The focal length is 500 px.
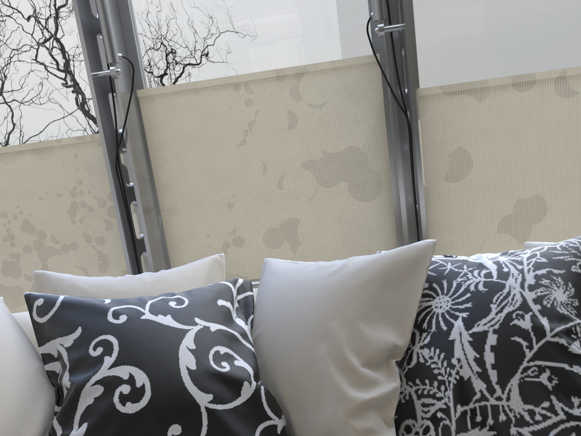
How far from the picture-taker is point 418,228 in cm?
249

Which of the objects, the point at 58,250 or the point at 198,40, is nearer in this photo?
the point at 198,40

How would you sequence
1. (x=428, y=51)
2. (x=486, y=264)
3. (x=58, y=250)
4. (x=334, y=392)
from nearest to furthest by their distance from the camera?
1. (x=334, y=392)
2. (x=486, y=264)
3. (x=428, y=51)
4. (x=58, y=250)

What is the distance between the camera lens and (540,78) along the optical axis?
8.01 ft

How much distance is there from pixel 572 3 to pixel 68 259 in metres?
3.02

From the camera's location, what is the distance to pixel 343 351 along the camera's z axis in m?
1.13

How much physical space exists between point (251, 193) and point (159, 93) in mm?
720

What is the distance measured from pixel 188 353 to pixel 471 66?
6.97 feet

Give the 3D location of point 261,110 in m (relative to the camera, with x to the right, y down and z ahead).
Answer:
(-0.15, -0.56, 2.66)

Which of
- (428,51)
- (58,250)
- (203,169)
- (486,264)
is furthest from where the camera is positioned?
(58,250)

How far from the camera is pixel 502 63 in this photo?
8.28 feet

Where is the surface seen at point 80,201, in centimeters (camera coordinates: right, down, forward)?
(-121, -10, 290)

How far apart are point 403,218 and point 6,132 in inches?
91.0

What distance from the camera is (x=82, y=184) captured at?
2.87 metres

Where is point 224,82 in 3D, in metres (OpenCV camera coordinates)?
(-0.35, -0.71, 2.63)

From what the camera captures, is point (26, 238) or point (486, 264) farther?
point (26, 238)

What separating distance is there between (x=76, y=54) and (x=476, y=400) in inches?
105

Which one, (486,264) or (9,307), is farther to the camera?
(9,307)

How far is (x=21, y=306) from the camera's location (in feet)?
10.2

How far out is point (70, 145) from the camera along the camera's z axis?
2827 millimetres

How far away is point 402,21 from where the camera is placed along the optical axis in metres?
2.33

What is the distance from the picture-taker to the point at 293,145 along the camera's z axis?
2673 millimetres

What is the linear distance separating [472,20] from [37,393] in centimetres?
244
